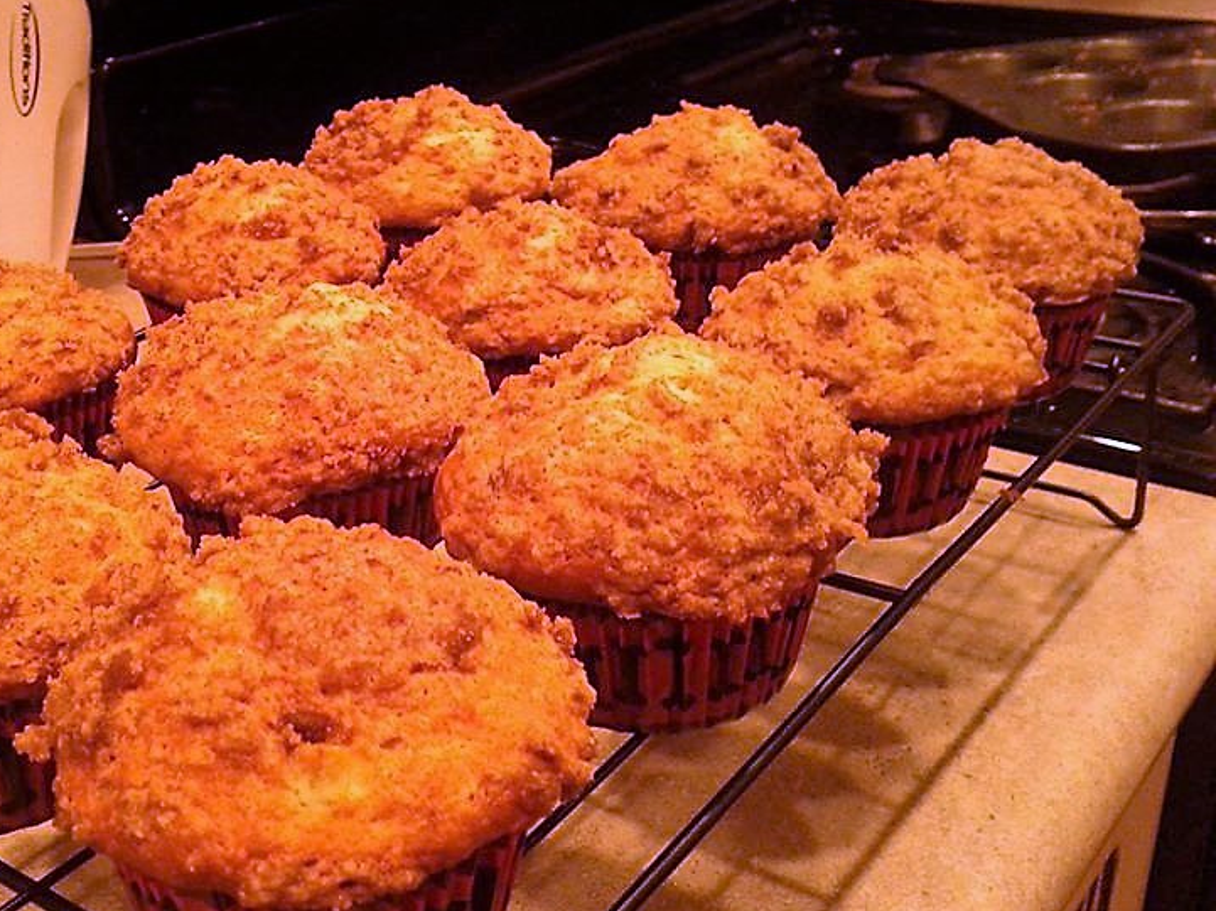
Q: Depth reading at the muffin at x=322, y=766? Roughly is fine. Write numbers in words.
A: thirty-six centimetres
